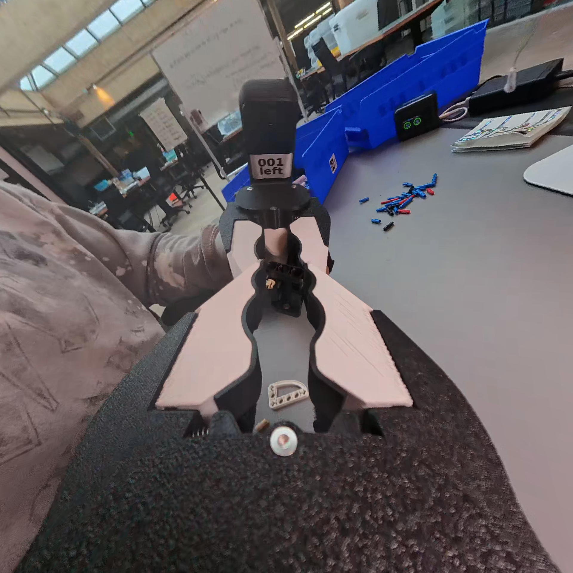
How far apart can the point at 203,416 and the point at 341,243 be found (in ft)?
1.070

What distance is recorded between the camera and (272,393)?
0.760 ft

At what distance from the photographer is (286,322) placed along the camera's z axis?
0.297 meters

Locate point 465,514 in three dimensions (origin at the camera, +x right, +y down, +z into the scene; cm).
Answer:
(3.1, 4.0, 4.2)

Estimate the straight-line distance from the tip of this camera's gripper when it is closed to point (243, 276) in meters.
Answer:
0.043

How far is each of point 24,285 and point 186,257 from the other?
0.183 meters

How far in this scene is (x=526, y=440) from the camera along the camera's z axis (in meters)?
0.137

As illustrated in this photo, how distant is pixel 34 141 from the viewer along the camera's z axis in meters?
4.757

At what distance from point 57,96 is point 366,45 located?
246.68 inches

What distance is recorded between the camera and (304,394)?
0.216m

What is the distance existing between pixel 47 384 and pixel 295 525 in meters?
0.258

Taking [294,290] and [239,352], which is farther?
[294,290]

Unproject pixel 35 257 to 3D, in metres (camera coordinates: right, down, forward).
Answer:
(-0.263, -0.030, 0.252)

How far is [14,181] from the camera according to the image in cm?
56.8

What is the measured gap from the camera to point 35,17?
11.347ft

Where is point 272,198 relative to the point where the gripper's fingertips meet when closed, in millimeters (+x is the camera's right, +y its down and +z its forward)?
(-13, -69, 75)

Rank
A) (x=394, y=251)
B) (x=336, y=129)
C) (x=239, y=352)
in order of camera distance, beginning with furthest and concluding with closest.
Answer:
(x=336, y=129), (x=394, y=251), (x=239, y=352)

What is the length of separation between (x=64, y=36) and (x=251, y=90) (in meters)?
6.003

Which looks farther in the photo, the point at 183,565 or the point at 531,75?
the point at 531,75

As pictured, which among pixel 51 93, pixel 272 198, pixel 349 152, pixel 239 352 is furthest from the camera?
pixel 51 93

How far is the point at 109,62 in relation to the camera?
488.4 centimetres

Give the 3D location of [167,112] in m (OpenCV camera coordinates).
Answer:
(-0.988, -1.440, 1.992)

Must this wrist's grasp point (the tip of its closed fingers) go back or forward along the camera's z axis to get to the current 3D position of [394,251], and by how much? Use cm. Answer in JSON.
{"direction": "forward", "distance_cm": 14.0}

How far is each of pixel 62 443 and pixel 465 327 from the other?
1.090 feet

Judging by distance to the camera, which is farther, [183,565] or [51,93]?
[51,93]

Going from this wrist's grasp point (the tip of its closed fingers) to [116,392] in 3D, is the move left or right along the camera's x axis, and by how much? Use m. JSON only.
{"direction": "left", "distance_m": 0.046}

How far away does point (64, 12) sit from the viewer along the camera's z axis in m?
3.498
